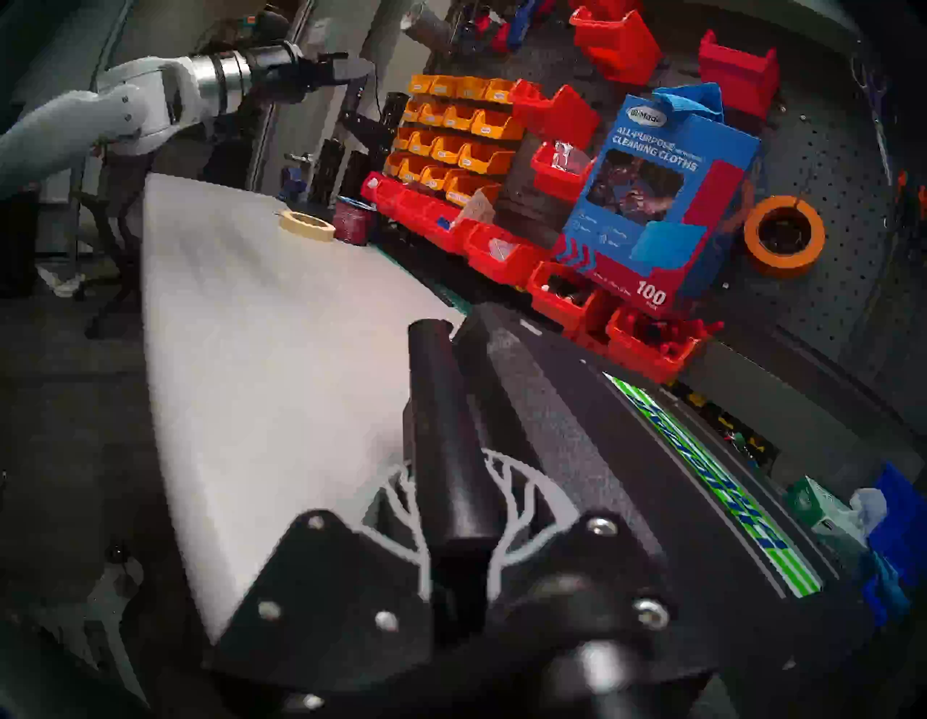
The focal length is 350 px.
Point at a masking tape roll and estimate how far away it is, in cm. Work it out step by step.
Location: (297, 223)
Opposite edges: (279, 216), (333, 235)
Size in the image = √((333 - 279)² + (235 - 216)²) = 57 px
Physical size ≈ 11.2 cm
Distance = focal length · physical size / size in the image = 350 · 11.2 / 57 = 68.8 cm
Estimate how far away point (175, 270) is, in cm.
36.3
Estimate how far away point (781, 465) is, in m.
0.46
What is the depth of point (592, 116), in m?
0.59
